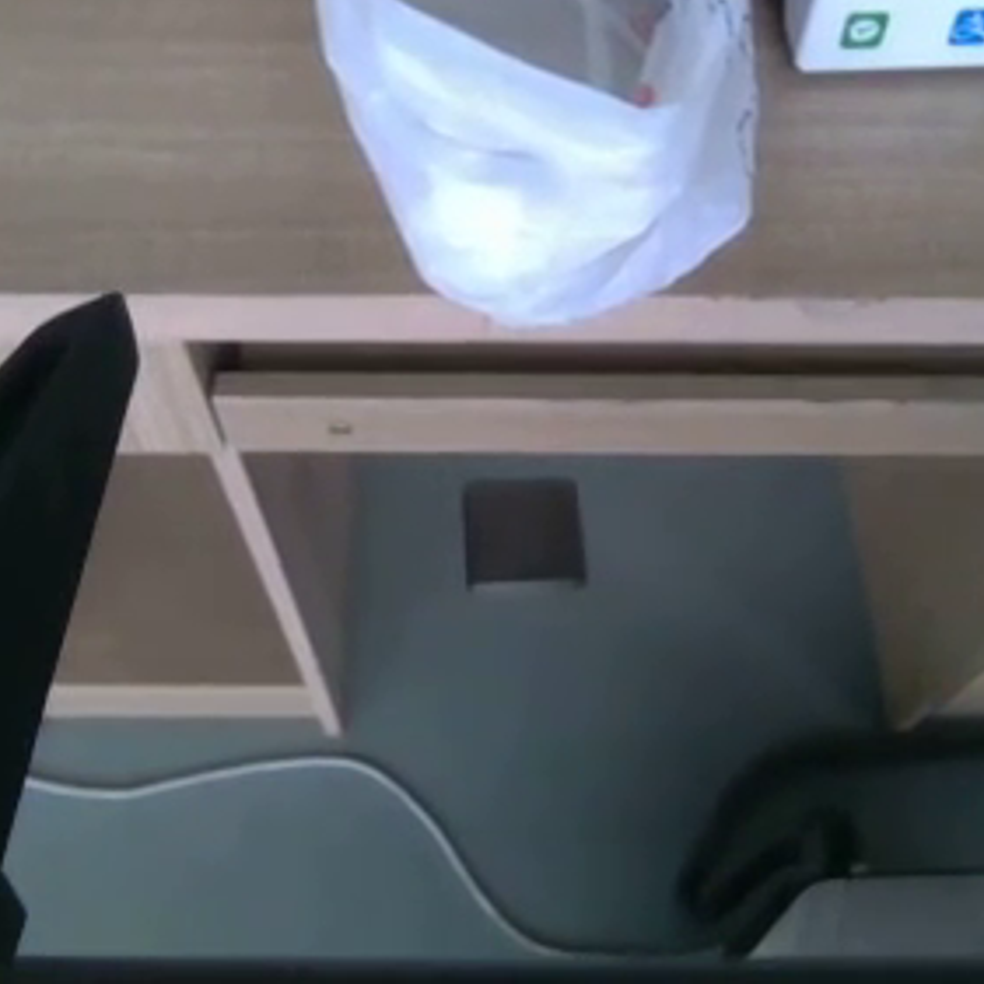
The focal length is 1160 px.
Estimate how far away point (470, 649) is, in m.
1.079
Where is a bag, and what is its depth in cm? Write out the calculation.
Position in the image: (548, 92)
Endpoints: (320, 24), (751, 24)
Apparent span = 751 − 320 = 431 px
Physical span ≈ 13.0 cm
Depth = focal length × physical span ÷ apparent span = 1160 × 13.0 ÷ 431 = 35.0 cm
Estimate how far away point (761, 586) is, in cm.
111.4
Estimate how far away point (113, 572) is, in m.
0.980
